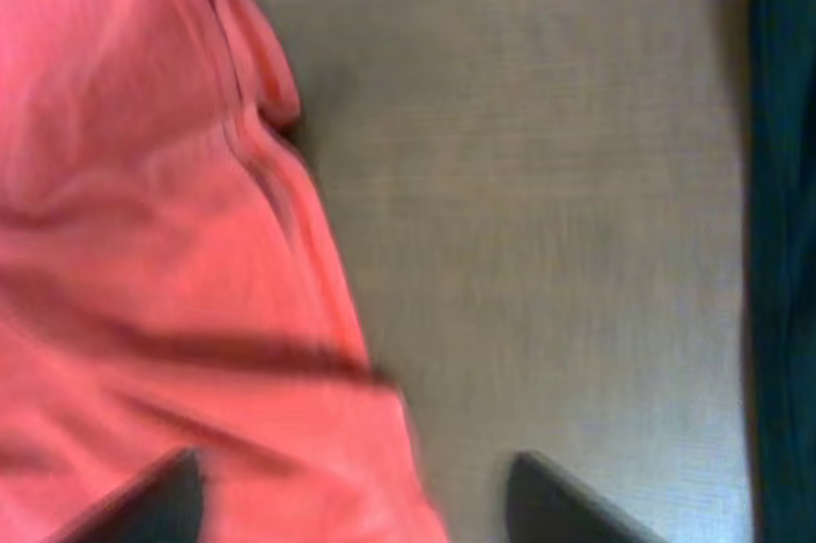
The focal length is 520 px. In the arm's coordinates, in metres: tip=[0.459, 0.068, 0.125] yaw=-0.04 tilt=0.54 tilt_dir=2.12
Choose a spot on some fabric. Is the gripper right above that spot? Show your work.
Fabric: at (802, 331)
Where the gripper would land: (453, 371)
Offset right in the picture ≈ 0.117 m
Offset up in the picture ≈ 0.021 m
Picture right, in the arm's axes = (cos(yaw), sin(yaw)) = (cos(-0.04), sin(-0.04)) = (0.999, -0.040)
Picture up, in the arm's axes = (-sin(yaw), cos(yaw)) = (0.040, 0.999)
Move = offset right × picture right + offset up × picture up = 0.117 × (0.999, -0.040) + 0.021 × (0.040, 0.999) = (0.118, 0.016) m
New position = tip + move = (0.459, 0.068) + (0.118, 0.016) = (0.577, 0.084) m
Distance to move = √(0.118² + 0.016²) = 0.119 m
Lined up (within 0.02 m)? 0.119 ≥ 0.02, so no
